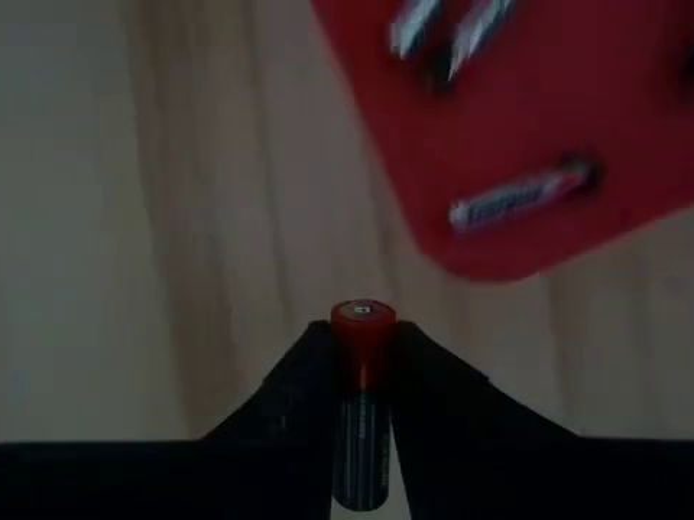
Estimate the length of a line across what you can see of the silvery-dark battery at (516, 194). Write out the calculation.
Real span ~ 5.3 cm
Edge pixels: (450, 218), (599, 166)
Span in the image = sqrt((599 - 450)**2 + (218 - 166)**2) = 158 px
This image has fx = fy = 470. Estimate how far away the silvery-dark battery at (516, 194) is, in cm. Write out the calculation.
Depth = focal length * real span / span in the image = 470 * 5.3 / 158 = 15.8 cm
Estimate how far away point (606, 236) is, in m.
0.16
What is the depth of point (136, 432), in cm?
19.3
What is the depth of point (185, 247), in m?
0.18
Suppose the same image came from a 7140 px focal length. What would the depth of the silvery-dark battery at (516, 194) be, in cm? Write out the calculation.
Depth = focal length * real span / span in the image = 7140 * 5.3 / 158 = 239.5 cm
